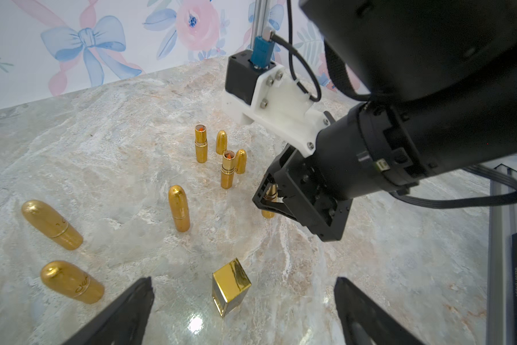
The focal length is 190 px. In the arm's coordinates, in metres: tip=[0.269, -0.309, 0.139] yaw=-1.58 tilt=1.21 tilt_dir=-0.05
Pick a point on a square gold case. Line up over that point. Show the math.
Square gold case: pixel (231, 287)
Where the gripper would land: (229, 325)
Gap right in the picture: about -0.003 m
Gap up in the picture: about 0.013 m
Picture right, in the arm's axes = (cos(yaw), sin(yaw)) = (cos(-1.58), sin(-1.58)) = (-0.009, -1.000)
Picture up, in the arm's axes = (-sin(yaw), cos(yaw)) = (1.000, -0.009)
Move = gap right * picture right + gap up * picture up = -0.003 * (-0.009, -1.000) + 0.013 * (1.000, -0.009) = (0.013, 0.003) m
Target = tip + move = (0.269, -0.309) + (0.013, 0.003) = (0.282, -0.306) m
Distance to move = sqrt(0.013^2 + 0.003^2) = 0.013 m
Already lined up (within 0.02 m)? 0.013 < 0.02, so yes
